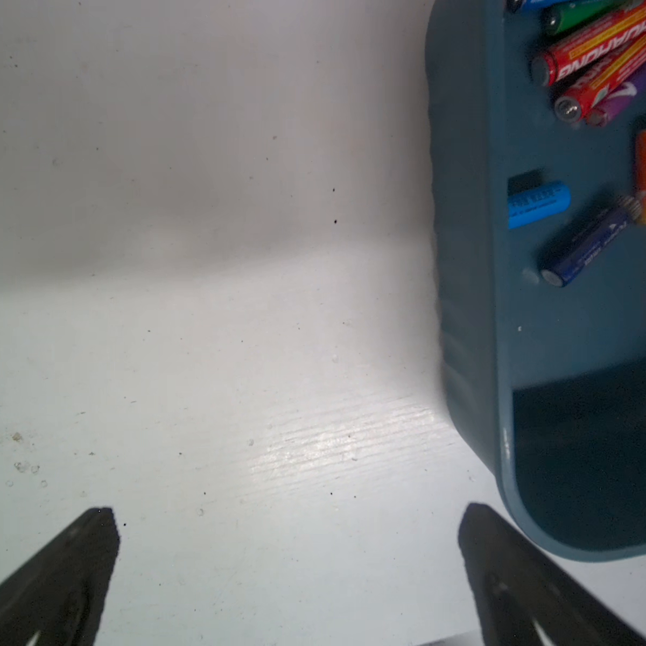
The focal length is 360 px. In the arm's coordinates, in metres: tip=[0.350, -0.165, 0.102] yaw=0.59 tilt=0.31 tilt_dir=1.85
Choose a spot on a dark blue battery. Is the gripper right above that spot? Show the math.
Dark blue battery: pixel (613, 220)
Where the gripper would land: (274, 392)
Offset right in the picture ≈ 0.160 m
Offset up in the picture ≈ 0.079 m
Picture right, in the arm's axes = (cos(yaw), sin(yaw)) = (cos(0.59), sin(0.59)) = (0.831, 0.556)
Picture up, in the arm's axes = (-sin(yaw), cos(yaw)) = (-0.556, 0.831)
Move = offset right * picture right + offset up * picture up = 0.160 * (0.831, 0.556) + 0.079 * (-0.556, 0.831) = (0.089, 0.155) m
Target = tip + move = (0.350, -0.165) + (0.089, 0.155) = (0.439, -0.010) m
Distance to move = sqrt(0.089^2 + 0.155^2) = 0.179 m
Lined up (within 0.02 m)? 0.179 >= 0.02, so no
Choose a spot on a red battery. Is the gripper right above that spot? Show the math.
Red battery: pixel (613, 30)
Where the gripper would land: (274, 392)
Offset right in the picture ≈ 0.140 m
Offset up in the picture ≈ 0.149 m
Picture right, in the arm's axes = (cos(yaw), sin(yaw)) = (cos(0.59), sin(0.59)) = (0.831, 0.556)
Picture up, in the arm's axes = (-sin(yaw), cos(yaw)) = (-0.556, 0.831)
Move = offset right * picture right + offset up * picture up = 0.140 * (0.831, 0.556) + 0.149 * (-0.556, 0.831) = (0.033, 0.202) m
Target = tip + move = (0.350, -0.165) + (0.033, 0.202) = (0.383, 0.037) m
Distance to move = sqrt(0.033^2 + 0.202^2) = 0.205 m
Lined up (within 0.02 m)? 0.205 >= 0.02, so no
